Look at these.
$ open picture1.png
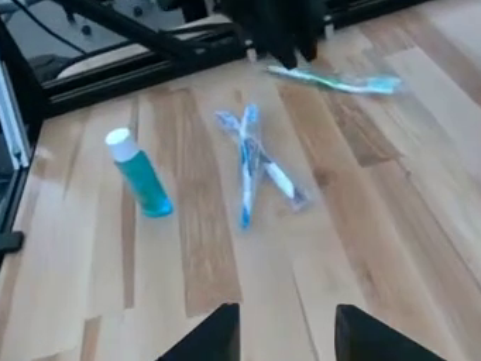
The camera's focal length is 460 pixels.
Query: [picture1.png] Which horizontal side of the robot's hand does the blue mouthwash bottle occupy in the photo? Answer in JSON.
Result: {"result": "left"}
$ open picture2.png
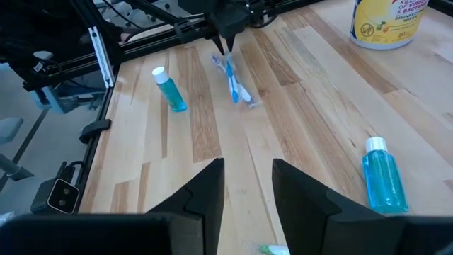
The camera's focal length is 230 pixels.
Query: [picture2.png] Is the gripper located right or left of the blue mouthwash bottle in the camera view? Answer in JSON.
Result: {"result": "left"}
